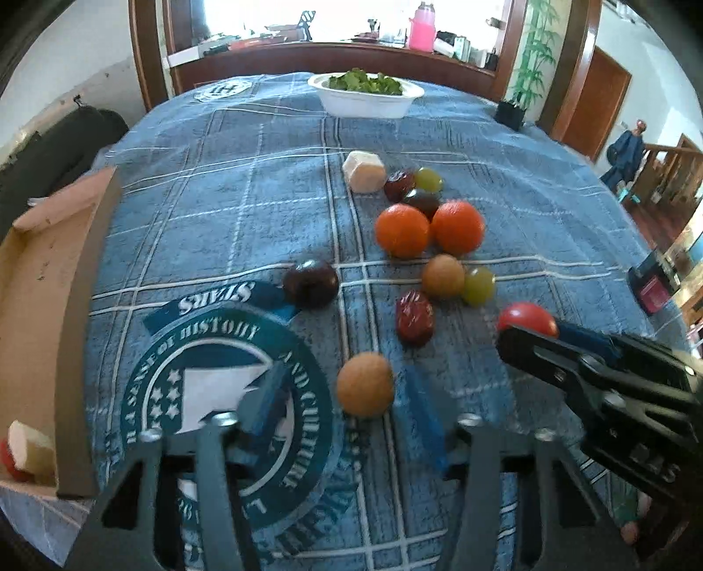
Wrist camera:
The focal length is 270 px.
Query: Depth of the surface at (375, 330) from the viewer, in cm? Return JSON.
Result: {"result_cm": 13.9}
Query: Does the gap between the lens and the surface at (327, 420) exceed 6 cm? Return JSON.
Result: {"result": true}
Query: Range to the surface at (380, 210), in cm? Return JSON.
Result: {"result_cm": 19.3}
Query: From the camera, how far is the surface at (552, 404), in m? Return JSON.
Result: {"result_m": 0.115}
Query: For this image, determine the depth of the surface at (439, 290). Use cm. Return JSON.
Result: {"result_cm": 14.2}
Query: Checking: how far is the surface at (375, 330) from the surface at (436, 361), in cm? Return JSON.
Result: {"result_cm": 3.5}
